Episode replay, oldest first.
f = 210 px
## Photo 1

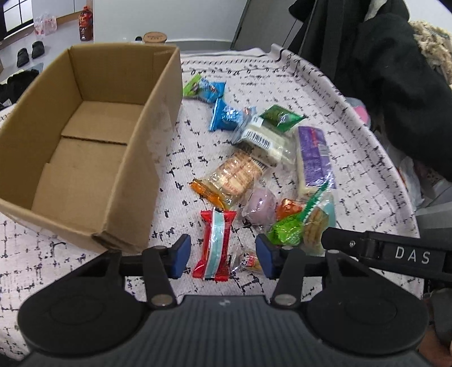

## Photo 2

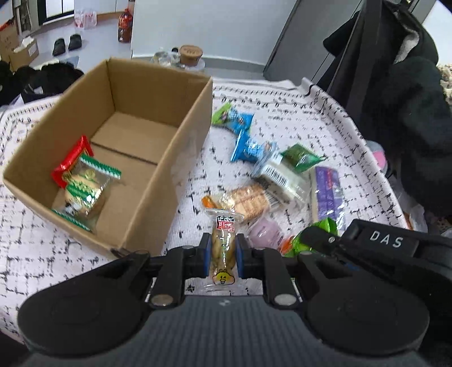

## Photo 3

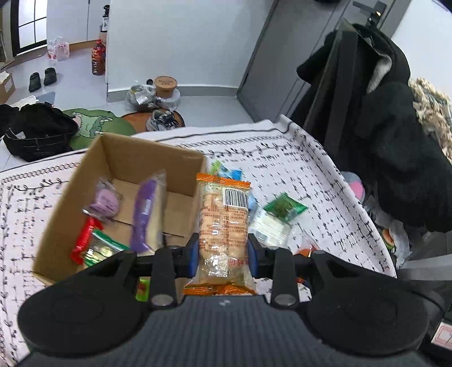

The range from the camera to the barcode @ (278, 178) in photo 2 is 235 mm.
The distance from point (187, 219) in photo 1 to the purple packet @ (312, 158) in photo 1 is 167 mm.
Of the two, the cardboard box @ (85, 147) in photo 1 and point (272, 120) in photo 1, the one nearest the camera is the cardboard box @ (85, 147) in photo 1.
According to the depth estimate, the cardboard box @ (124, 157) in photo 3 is 265 mm from the camera.
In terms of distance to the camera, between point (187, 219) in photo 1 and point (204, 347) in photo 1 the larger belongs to point (187, 219) in photo 1.
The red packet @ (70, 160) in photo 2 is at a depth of 196 mm.
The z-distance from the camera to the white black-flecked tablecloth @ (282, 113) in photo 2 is 356 mm.
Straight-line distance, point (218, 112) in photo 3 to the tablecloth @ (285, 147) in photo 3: 936 mm.
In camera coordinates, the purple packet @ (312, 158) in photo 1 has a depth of 246 mm.
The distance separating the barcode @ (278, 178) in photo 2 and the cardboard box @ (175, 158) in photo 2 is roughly 124 mm.
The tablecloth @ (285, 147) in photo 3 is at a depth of 439 mm.
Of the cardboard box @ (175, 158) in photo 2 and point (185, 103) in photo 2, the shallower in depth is the cardboard box @ (175, 158) in photo 2.
